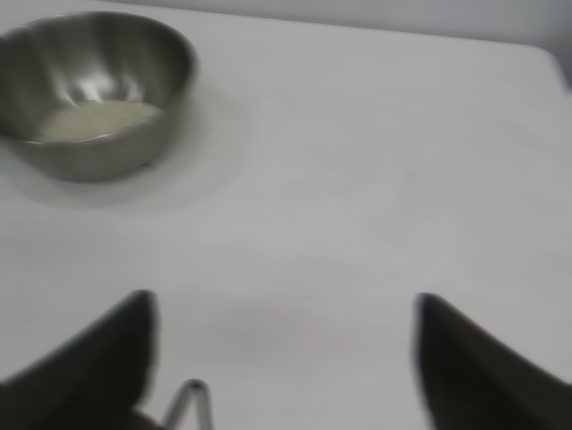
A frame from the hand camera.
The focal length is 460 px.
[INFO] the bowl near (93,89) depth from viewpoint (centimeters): 47.3
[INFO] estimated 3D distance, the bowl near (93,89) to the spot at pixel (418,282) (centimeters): 36.7
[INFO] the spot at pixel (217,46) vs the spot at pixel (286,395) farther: spot at pixel (217,46)
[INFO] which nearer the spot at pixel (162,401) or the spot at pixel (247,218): spot at pixel (162,401)
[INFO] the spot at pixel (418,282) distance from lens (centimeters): 36.2
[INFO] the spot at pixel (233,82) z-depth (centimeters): 52.4
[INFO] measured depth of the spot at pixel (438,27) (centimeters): 62.6
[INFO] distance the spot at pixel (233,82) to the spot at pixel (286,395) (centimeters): 35.2
